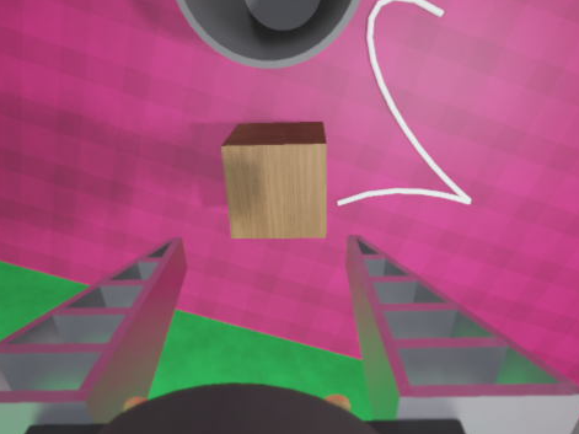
> Quick one: depth of the surface at (x=75, y=192)? Give it in cm.
30.0
> How far apart, point to point, are the surface at (x=571, y=185) and the surface at (x=181, y=38)? Give it in cm.
28.8
> Which has more distance from the camera: the surface at (x=134, y=87) or the block at pixel (x=275, y=180)?
surface at (x=134, y=87)
> Distance of the surface at (x=497, y=86) from the lens? Give it in cm.
25.3
> Range to the surface at (x=571, y=185)? Give it in cm.
27.9
> Estimate how far from the lens the surface at (x=181, y=38) is. Give it in cm.
24.9
> Is the surface at (x=7, y=52) at a shallower depth than the surface at (x=235, y=343)?
Yep
> What's the straight distance from the block at pixel (x=275, y=180) over to the surface at (x=497, y=86)? Give it in cm.
15.9
